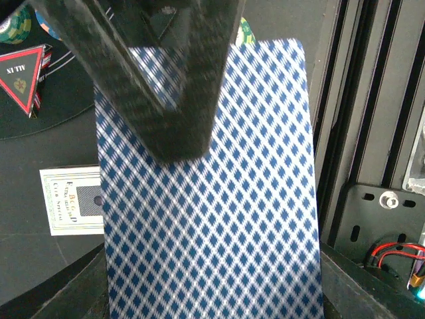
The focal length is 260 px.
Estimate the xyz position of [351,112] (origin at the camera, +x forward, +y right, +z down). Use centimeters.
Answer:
(22.7, 12.2, -4.2)

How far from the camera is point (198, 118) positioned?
2.68 inches

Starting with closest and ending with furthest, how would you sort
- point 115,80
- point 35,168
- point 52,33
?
point 115,80
point 52,33
point 35,168

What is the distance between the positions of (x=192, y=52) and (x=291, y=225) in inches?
2.13

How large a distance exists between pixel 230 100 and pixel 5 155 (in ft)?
0.93

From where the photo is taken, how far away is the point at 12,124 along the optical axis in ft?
0.83

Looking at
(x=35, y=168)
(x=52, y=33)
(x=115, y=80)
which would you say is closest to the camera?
(x=115, y=80)

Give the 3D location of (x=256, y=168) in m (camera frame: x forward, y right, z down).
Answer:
(0.075, 0.013, 0.002)

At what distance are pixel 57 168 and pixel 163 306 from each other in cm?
21.3

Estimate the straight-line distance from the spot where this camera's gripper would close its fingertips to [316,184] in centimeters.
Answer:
19.0

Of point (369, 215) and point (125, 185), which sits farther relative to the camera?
point (369, 215)

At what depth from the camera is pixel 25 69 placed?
0.764 feet

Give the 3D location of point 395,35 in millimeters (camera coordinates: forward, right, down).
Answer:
(215, 153, -105)

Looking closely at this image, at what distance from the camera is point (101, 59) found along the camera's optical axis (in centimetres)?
6.1

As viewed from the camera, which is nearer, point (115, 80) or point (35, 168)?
point (115, 80)

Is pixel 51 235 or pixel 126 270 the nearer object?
pixel 126 270

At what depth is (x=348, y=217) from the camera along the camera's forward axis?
0.24 meters

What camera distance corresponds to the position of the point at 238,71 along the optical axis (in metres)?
0.07

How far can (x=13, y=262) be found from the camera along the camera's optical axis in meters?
0.28

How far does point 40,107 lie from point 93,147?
63 millimetres

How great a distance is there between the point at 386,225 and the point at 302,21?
19.6cm

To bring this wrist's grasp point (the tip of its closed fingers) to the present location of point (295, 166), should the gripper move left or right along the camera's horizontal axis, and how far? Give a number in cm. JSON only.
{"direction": "right", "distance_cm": 2.3}

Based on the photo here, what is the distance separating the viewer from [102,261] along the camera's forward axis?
7.4cm

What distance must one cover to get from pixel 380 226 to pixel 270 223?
216 mm

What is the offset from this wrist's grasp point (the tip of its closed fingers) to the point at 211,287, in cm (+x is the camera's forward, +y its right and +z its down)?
(-2.2, -0.1, 0.3)

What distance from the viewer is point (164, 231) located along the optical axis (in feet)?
0.24

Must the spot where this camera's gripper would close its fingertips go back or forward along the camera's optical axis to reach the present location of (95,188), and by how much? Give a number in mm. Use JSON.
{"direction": "forward", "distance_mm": 141}
